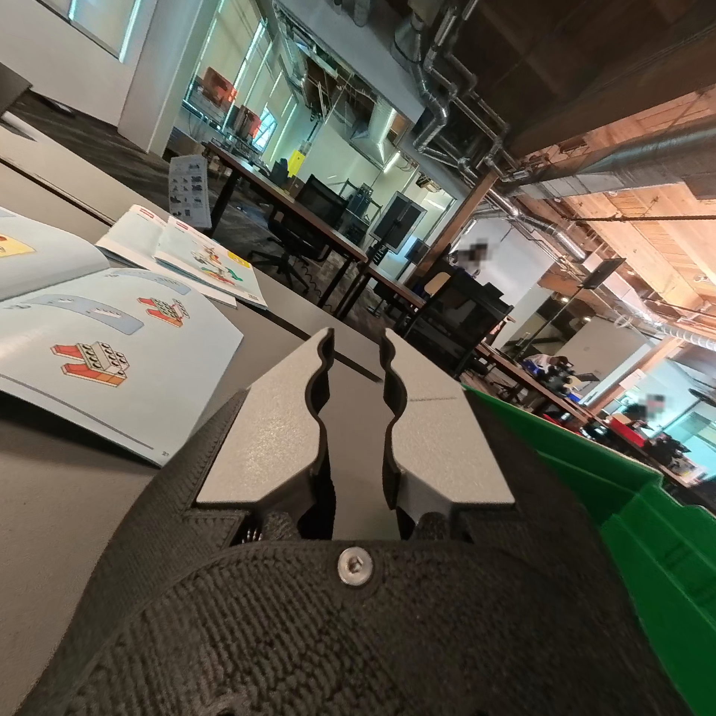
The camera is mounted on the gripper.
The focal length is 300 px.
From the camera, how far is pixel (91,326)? 0.6 feet from the camera.
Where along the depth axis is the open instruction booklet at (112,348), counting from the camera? Looks like 0.6 feet.
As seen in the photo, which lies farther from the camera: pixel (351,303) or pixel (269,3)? That would be pixel (269,3).
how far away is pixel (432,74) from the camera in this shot Approximately 12.0 feet.
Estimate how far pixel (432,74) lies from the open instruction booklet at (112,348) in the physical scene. 16.4 feet or so.
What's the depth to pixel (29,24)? It's about 8.7 feet away.
